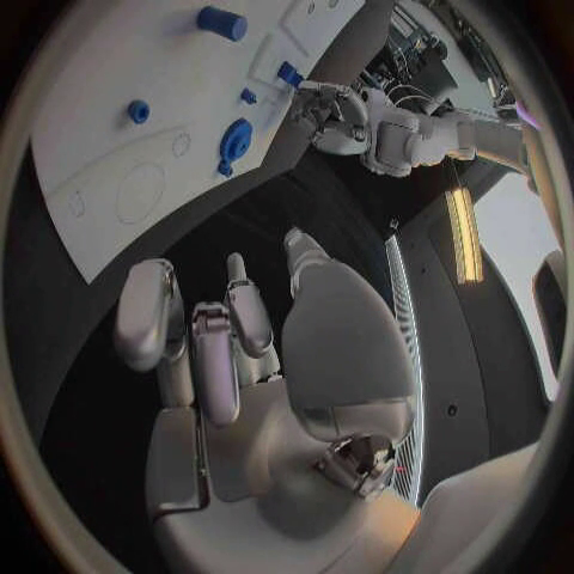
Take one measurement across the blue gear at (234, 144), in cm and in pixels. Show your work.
Physical size ≈ 7.8 cm
Endpoints: (221, 172), (247, 119)
Apparent size = √((247 − 221)² + (172 − 119)²) = 59 px
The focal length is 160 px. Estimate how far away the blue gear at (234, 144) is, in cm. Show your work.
Depth = focal length × physical size ÷ apparent size = 160 × 7.8 ÷ 59 = 21.2 cm
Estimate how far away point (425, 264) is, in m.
1.661
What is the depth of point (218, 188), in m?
0.295
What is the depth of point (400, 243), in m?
2.241
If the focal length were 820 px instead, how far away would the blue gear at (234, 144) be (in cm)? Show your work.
Depth = focal length × physical size ÷ apparent size = 820 × 7.8 ÷ 59 = 108.4 cm
